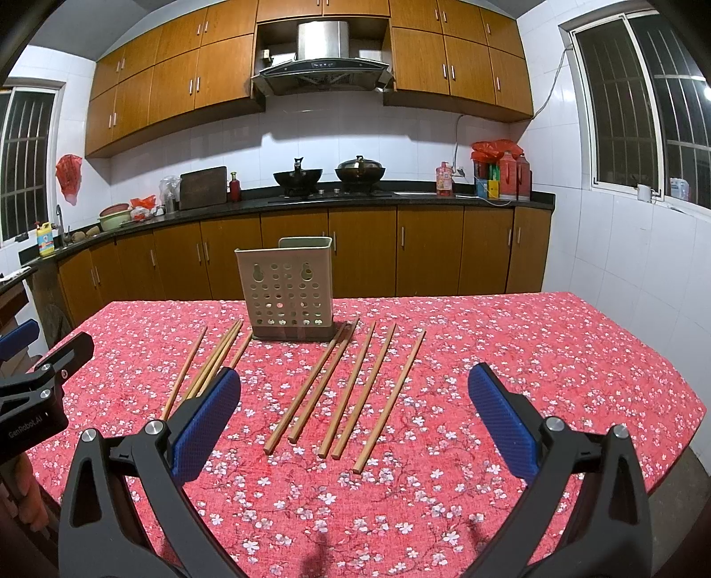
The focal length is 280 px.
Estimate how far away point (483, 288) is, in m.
1.697
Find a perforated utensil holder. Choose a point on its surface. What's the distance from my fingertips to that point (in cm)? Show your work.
Where the fingertips would meet: pixel (357, 364), depth ~ 12.9 cm
Perforated utensil holder: pixel (287, 283), depth ~ 37.0 cm
Ahead = object depth - fingertip depth = 37.0 - 12.9 = 24.1 cm
Right of the fingertips ~ -9.4 cm
Down from the fingertips ~ -4.3 cm
Distance = sqrt(ahead**2 + right**2 + down**2) = sqrt(24.1**2 + (-9.4)**2 + (-4.3)**2) = 26.2 cm
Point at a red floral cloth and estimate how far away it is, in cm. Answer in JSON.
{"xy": [435, 490], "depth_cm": 17.6}
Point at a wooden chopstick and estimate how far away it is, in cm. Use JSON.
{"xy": [376, 432], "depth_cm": 23.9}
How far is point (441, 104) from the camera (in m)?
1.609
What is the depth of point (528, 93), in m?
1.381
